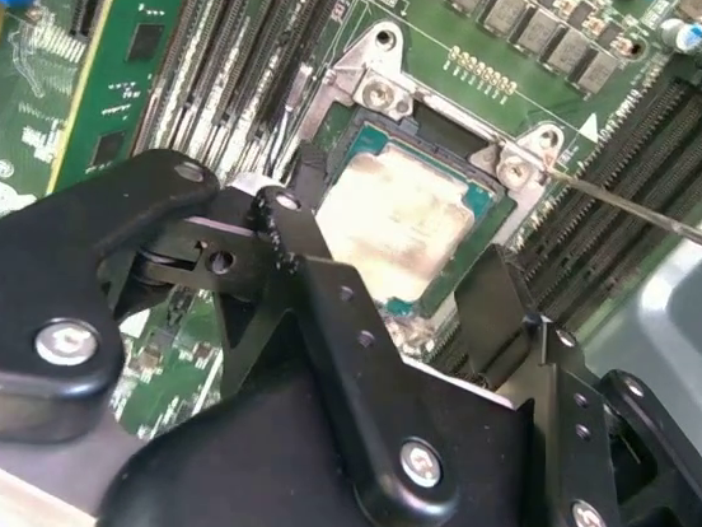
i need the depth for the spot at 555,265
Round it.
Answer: 7 in.
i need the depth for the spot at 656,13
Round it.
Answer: 5 in.
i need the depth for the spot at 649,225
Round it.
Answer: 6 in.
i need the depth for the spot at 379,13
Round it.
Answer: 5 in.
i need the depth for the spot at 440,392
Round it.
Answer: 3 in.
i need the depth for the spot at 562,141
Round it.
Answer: 6 in.
